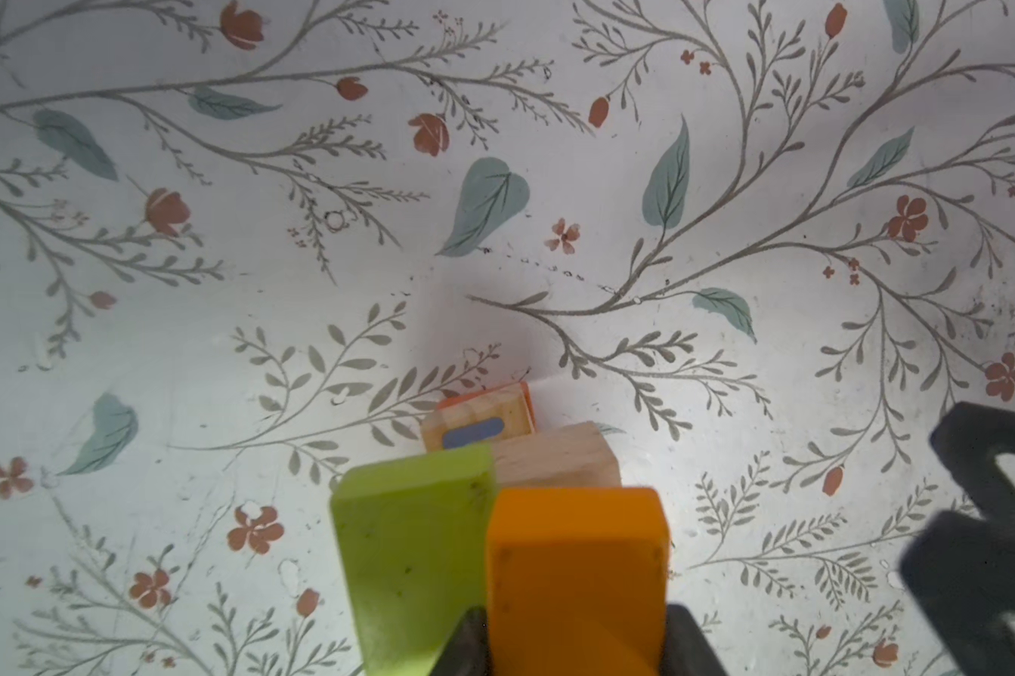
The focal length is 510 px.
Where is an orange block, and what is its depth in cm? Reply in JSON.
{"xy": [574, 543], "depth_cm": 7.8}
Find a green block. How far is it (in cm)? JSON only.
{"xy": [408, 508], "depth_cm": 9.5}
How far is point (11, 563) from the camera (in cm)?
15.5
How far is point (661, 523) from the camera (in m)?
0.080
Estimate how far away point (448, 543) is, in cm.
9.7
